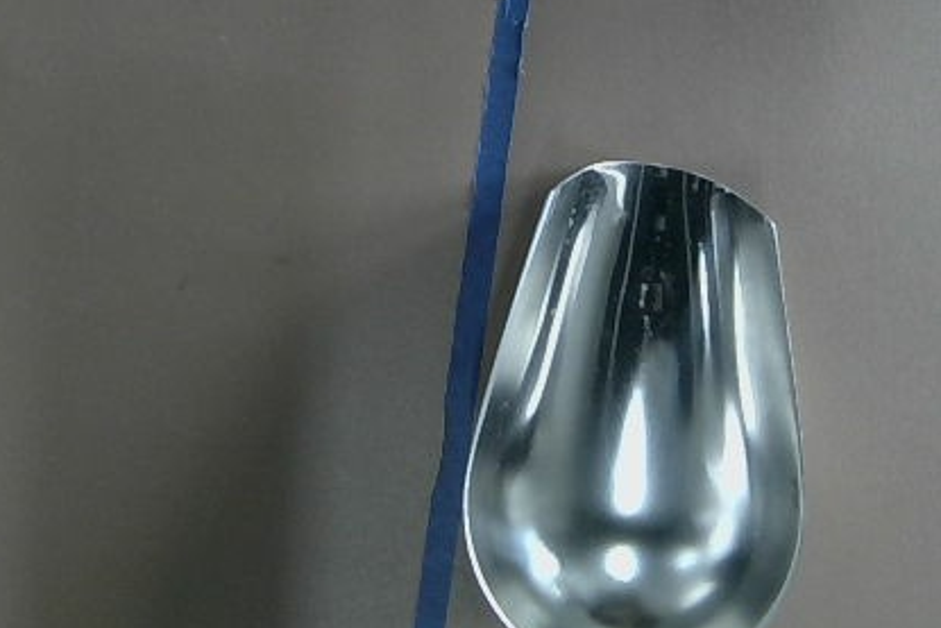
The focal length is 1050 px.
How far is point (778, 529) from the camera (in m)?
0.31
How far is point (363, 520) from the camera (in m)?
0.34
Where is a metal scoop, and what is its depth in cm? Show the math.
Position in the image: (636, 413)
Edge pixels: (484, 399), (802, 476)
Size in pixels = √((802 − 484)² + (476 − 399)²) = 327 px
True size ≈ 9.8 cm
Depth = focal length × true size ÷ size in pixels = 1050 × 9.8 ÷ 327 = 31.5 cm
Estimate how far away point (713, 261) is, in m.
0.32
